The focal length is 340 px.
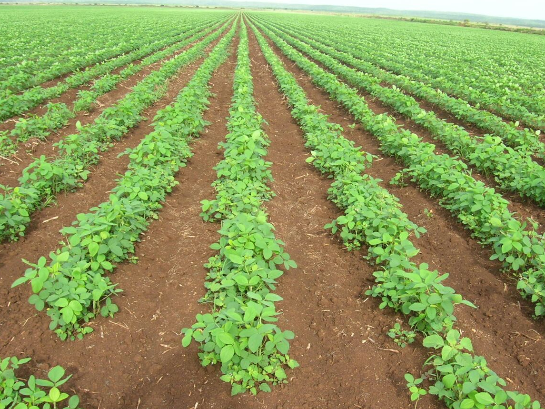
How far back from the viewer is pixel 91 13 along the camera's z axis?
54.0 metres

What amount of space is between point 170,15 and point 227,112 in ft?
178

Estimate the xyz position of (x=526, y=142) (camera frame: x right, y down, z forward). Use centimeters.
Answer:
(532, -129, 707)

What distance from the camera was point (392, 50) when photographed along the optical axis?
21.7 metres

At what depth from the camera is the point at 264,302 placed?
2783 mm

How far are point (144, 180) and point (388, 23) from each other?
228ft

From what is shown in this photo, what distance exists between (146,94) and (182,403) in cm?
833

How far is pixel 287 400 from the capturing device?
2606 millimetres

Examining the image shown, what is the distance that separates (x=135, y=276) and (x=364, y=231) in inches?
109

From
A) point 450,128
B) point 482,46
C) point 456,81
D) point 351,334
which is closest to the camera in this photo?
point 351,334

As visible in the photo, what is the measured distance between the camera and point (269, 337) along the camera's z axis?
2639 millimetres

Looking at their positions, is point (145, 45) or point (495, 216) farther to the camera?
point (145, 45)

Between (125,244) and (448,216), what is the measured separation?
4.44m

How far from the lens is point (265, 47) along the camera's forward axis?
19.9 metres

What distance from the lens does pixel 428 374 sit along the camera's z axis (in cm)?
269

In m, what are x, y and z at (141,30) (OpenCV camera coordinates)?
(-10.30, -13.69, 27.72)

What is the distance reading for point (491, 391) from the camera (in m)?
2.23

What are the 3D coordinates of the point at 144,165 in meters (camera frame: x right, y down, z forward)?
(-2.07, -0.63, 5.69)

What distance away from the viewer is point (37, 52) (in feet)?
54.2

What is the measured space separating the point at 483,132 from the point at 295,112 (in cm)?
478

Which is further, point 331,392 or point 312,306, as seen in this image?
point 312,306

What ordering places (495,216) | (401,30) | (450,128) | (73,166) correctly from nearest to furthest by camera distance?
1. (495,216)
2. (73,166)
3. (450,128)
4. (401,30)

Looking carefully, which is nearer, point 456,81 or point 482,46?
point 456,81
